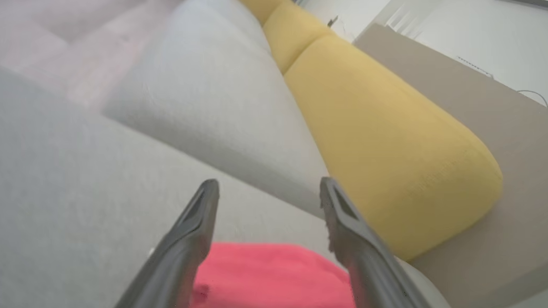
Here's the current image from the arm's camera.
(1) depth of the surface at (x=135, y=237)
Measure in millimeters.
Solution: 195 mm.
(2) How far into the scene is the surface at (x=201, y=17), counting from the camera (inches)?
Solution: 37.8 in.
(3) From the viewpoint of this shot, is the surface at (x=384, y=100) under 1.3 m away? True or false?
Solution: True.
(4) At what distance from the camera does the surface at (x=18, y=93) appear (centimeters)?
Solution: 22.4 cm.
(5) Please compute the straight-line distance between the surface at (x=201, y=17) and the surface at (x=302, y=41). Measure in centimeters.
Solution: 73.1 cm.
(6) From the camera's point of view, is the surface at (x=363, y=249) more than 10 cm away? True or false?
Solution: False.
